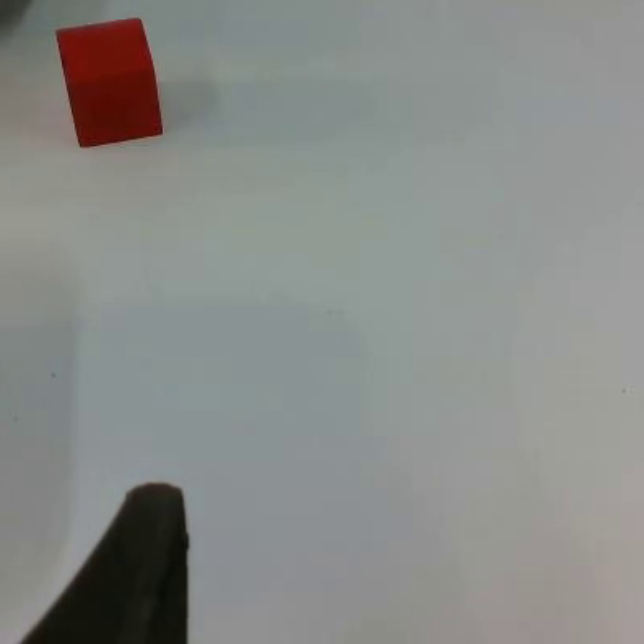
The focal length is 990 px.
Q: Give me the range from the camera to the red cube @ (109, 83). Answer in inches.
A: 21.0 inches
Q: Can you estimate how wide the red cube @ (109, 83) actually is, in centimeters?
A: 4.8 centimeters
